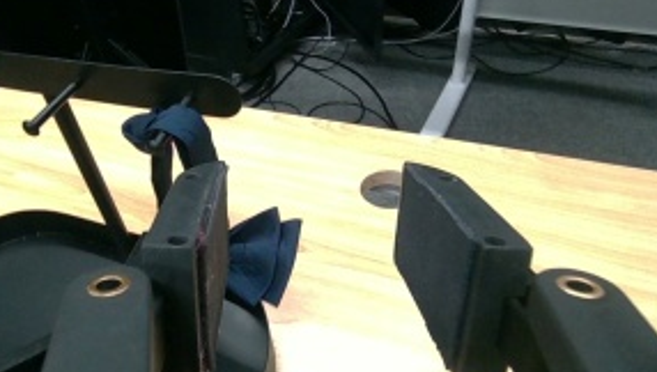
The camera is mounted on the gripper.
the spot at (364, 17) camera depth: 1.68 m
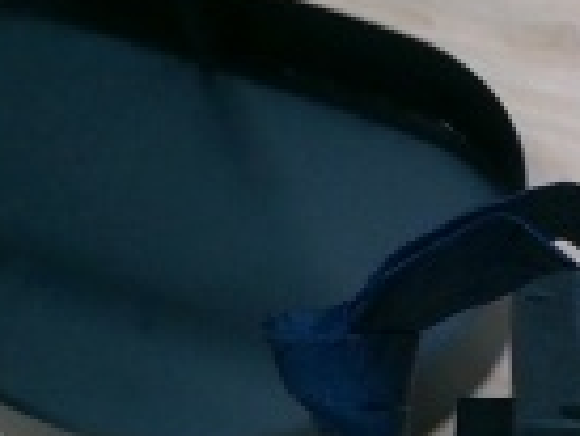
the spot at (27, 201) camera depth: 0.32 m
